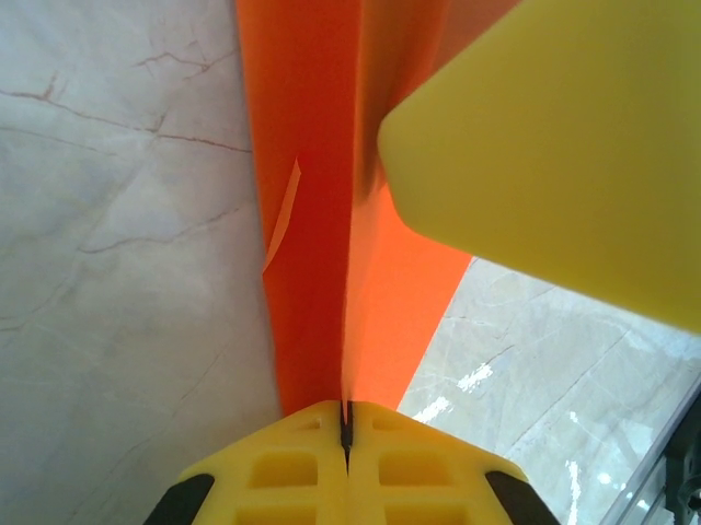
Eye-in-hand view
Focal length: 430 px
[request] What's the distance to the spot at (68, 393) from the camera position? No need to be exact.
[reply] 7 cm
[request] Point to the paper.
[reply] (311, 219)
